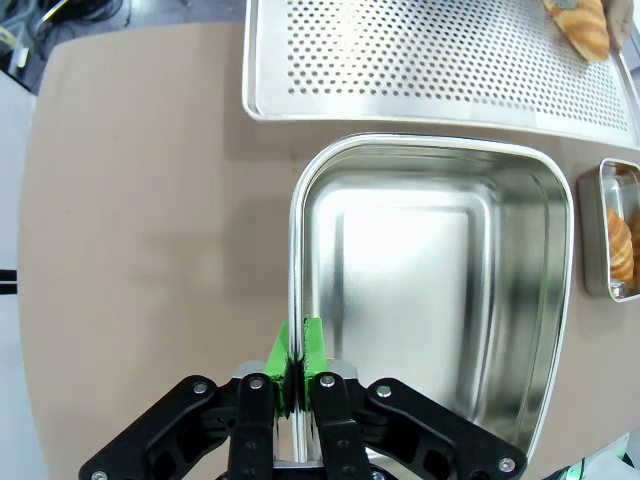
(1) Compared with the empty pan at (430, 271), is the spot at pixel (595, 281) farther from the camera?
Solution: Yep
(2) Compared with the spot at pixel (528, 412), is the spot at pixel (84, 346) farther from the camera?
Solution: Yep
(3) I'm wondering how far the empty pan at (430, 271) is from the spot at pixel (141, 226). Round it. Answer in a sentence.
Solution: The Euclidean distance from the spot at pixel (141, 226) to the empty pan at (430, 271) measures 0.27 metres.
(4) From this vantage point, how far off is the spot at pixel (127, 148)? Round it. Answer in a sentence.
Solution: The distance from the camera to the spot at pixel (127, 148) comes out to 0.33 metres.
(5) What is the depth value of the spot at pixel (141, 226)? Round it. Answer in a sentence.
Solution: The spot at pixel (141, 226) appears at a camera distance of 0.33 metres.
